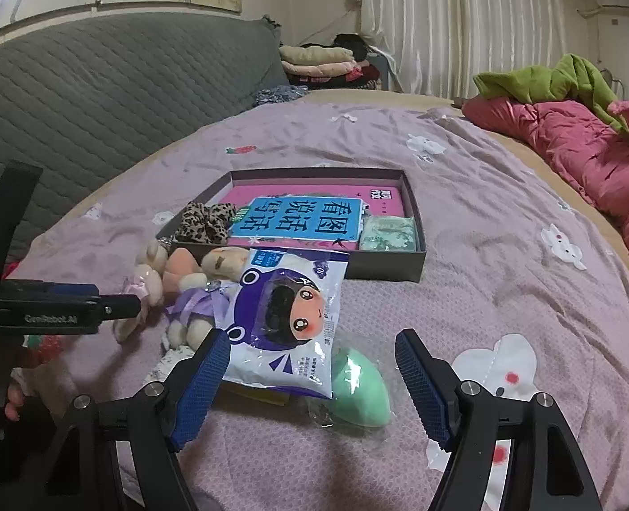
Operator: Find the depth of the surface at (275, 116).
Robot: 816mm
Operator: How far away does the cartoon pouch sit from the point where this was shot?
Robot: 166mm
